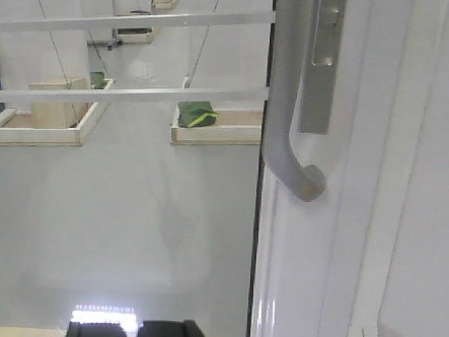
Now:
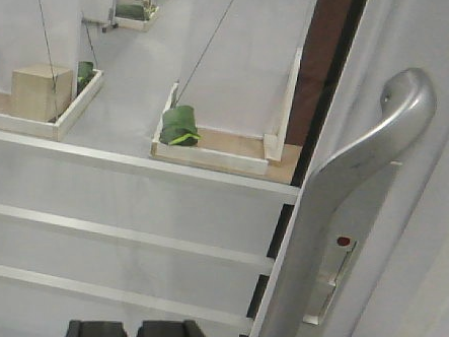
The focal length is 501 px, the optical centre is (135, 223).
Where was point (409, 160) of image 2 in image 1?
out of view
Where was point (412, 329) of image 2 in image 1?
[421, 37]
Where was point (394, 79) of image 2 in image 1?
out of view
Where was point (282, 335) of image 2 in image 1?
[300, 43]
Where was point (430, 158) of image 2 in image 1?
out of view
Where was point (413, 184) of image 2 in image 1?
out of view
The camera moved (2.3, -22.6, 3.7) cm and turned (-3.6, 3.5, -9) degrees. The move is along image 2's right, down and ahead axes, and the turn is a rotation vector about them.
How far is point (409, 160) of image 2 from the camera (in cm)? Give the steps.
Same point in image 1: out of view, so can't triangulate
Depth ≈ 32.9 cm
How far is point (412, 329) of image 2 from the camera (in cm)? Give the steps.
Same point in image 1: (421, 37)
Lens distortion: too large to triangulate
Depth ≈ 39.1 cm
